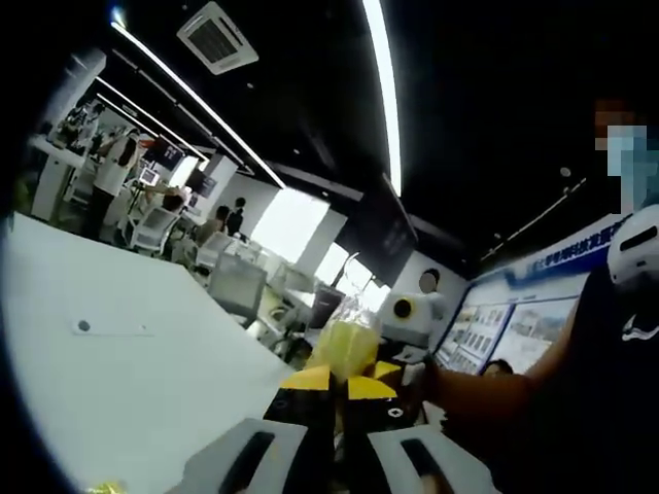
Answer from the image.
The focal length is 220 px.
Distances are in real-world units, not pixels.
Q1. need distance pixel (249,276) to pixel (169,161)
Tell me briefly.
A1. Straight-line distance, pixel (249,276) to pixel (169,161): 228.2cm.

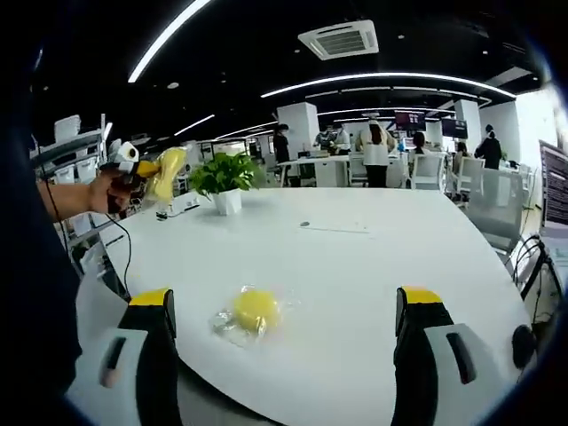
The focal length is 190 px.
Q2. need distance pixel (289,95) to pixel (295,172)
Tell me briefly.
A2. Straight-line distance, pixel (289,95) to pixel (295,172): 235.3cm.

